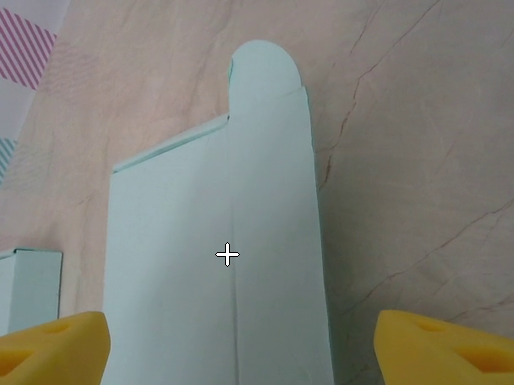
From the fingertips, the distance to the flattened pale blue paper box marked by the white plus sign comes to 49 millimeters.
